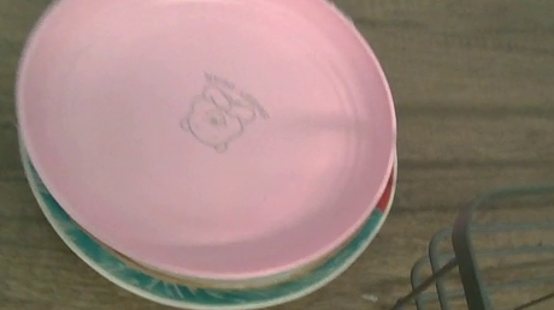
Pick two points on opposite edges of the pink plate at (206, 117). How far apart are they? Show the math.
Physical size ≈ 19.7 cm
Edges: (18, 115), (394, 115)
Apparent size = 394 - 18 = 376 px
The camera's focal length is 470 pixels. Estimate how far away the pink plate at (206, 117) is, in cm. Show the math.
Distance from the camera = focal length * physical size / apparent size = 470 * 19.7 / 376 = 24.6 cm
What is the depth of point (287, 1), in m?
0.29
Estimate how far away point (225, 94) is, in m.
0.28
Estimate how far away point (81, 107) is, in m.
0.25
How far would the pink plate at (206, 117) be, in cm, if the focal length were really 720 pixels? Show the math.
Distance from the camera = focal length * physical size / apparent size = 720 * 19.7 / 376 = 37.7 cm
